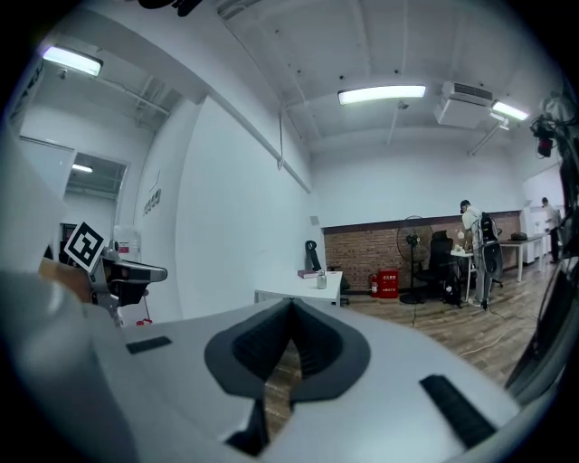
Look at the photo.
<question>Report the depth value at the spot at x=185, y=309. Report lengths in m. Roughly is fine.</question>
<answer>0.5</answer>
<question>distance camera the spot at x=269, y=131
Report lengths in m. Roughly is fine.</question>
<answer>1.3</answer>
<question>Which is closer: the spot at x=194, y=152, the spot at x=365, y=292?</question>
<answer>spot at x=194, y=152</answer>
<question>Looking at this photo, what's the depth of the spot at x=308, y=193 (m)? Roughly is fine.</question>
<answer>2.8</answer>
